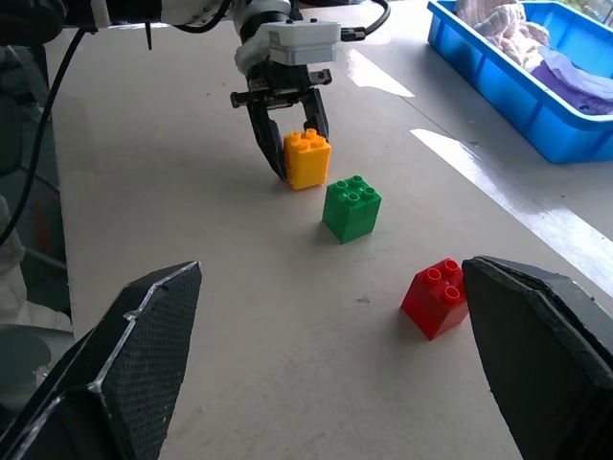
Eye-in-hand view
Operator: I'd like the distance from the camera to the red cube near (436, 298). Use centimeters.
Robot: 21.9 centimeters
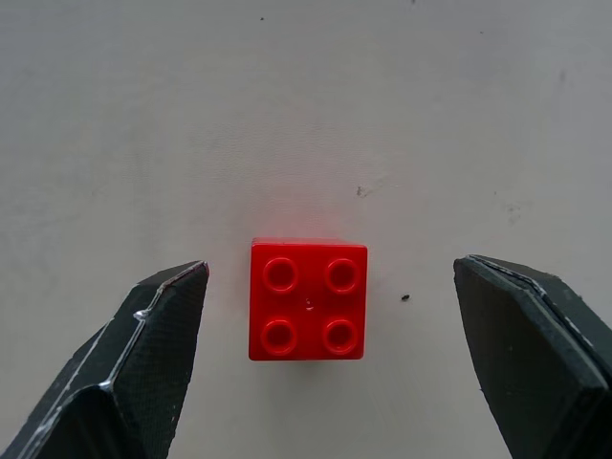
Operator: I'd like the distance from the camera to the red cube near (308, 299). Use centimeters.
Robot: 10.3 centimeters
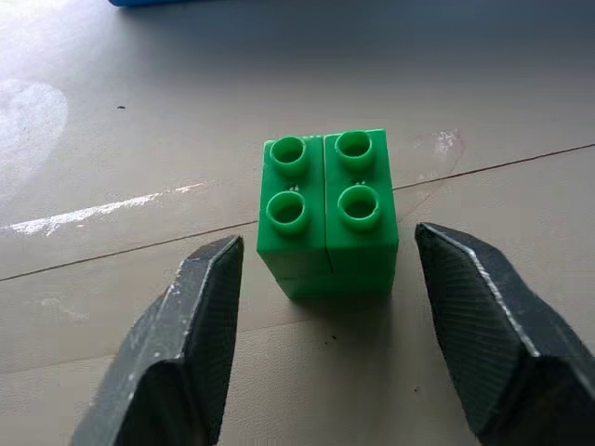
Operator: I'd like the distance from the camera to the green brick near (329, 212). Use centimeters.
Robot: 8.8 centimeters
